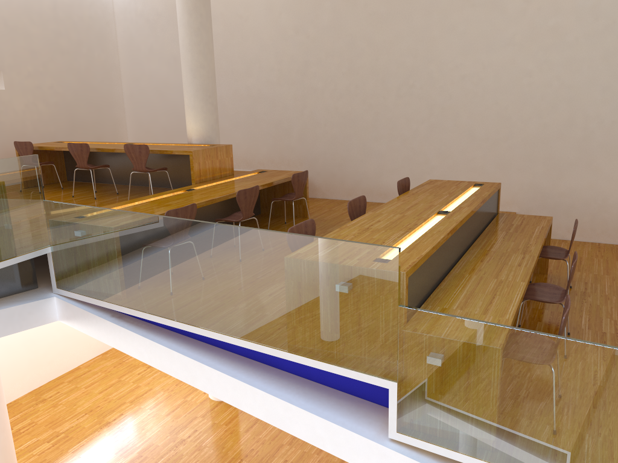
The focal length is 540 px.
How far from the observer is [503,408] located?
265cm

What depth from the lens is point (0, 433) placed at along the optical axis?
20.2ft

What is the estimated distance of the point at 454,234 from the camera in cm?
392

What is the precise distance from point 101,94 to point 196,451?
20.1ft

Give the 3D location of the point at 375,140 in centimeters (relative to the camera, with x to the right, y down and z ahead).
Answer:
(94, -130, 765)

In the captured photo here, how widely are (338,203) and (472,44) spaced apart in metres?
2.78

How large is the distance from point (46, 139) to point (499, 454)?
8089mm

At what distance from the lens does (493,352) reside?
2611 millimetres

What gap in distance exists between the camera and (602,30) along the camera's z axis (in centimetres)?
608

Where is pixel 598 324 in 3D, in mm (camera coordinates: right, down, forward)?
(2344, 754, 4325)

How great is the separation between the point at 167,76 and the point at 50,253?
5408 mm

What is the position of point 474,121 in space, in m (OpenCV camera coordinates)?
(2.15, -1.43, 6.95)

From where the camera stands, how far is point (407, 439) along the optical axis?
299 centimetres

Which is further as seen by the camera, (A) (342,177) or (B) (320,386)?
(A) (342,177)

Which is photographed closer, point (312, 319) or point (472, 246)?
point (312, 319)

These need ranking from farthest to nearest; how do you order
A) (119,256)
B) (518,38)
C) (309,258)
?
(518,38) → (119,256) → (309,258)

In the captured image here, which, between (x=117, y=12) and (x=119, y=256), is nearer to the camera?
(x=119, y=256)

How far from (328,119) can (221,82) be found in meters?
1.99

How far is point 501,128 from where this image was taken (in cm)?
682

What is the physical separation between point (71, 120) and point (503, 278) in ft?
25.1

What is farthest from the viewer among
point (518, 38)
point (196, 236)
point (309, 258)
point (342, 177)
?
point (342, 177)

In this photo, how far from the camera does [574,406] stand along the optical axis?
246 centimetres

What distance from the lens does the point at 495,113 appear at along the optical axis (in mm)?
6812
